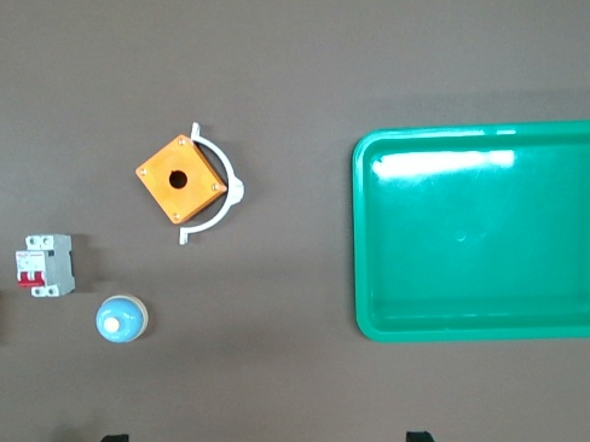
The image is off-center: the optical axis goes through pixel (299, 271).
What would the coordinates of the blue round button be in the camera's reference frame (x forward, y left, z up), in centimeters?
(59.8, 22.6, -5.6)
